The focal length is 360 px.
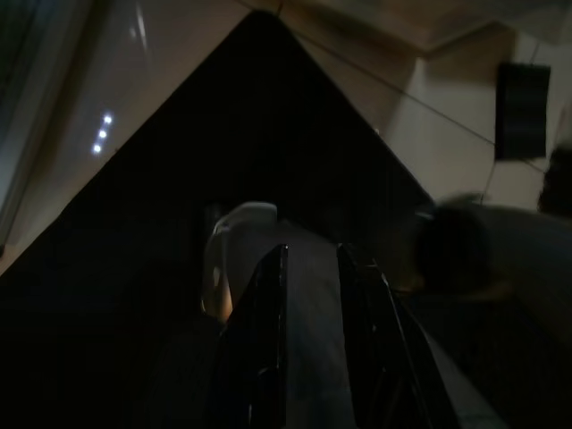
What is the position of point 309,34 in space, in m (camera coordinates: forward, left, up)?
(0.617, -0.041, 0.309)

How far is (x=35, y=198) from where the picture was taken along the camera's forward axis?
1.646 ft

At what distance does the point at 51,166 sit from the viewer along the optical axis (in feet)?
1.658

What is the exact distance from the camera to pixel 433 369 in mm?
67

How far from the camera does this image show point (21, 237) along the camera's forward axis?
1.625ft

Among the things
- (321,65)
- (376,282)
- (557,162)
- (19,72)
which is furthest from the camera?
(557,162)

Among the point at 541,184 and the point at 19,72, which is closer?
the point at 19,72

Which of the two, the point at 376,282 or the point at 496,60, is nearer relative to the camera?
the point at 376,282

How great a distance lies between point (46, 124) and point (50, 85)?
0.057 m

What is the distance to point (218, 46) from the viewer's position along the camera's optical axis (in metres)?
0.570

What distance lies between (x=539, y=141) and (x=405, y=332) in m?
0.987

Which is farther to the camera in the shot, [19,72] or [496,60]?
[496,60]

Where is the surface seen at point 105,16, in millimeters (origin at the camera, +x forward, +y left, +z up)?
(512, 261, 283)

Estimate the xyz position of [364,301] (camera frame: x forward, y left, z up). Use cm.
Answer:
(8.1, -1.8, -2.0)

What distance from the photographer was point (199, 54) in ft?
1.854

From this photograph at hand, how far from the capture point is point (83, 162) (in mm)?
518

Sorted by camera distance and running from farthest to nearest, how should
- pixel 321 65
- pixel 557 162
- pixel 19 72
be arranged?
pixel 557 162 > pixel 321 65 > pixel 19 72

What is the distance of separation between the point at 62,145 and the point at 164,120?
147mm

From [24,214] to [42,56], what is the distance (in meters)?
0.215

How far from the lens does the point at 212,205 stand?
1.881ft

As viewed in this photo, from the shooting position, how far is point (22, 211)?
498 millimetres

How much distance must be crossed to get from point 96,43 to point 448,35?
1.762ft
